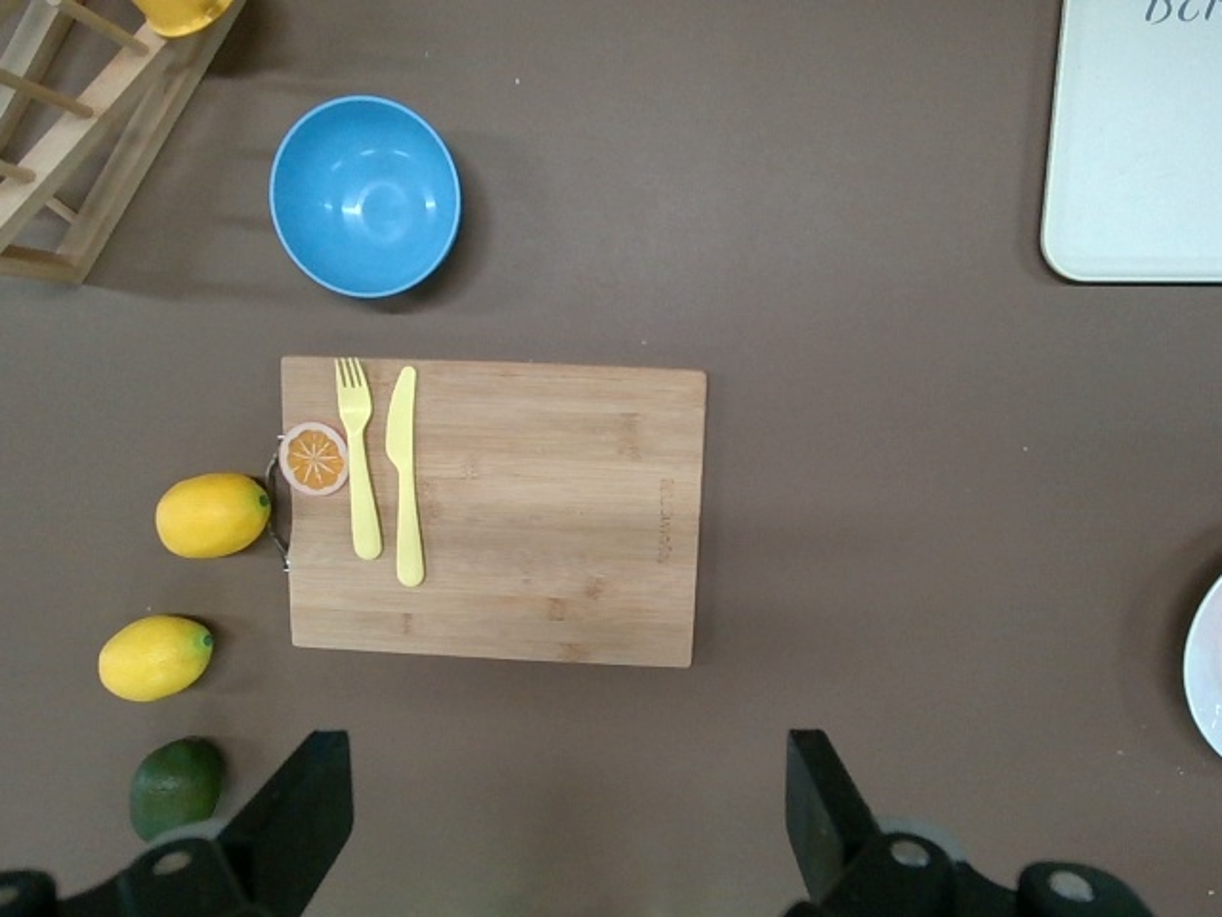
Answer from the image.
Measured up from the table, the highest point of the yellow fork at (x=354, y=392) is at 18 mm.
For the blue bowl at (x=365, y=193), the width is 130 mm.
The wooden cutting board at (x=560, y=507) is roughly 321 mm across.
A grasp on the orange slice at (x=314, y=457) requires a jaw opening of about 53 mm.
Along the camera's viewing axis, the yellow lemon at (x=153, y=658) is 565 mm out.
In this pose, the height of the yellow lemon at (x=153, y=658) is 62 mm.
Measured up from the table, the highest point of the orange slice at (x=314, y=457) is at 17 mm.
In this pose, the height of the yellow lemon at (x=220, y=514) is 61 mm.
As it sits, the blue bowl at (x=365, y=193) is 49 mm tall.
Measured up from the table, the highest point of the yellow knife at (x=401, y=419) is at 16 mm.
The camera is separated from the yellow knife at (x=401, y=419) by 571 mm.
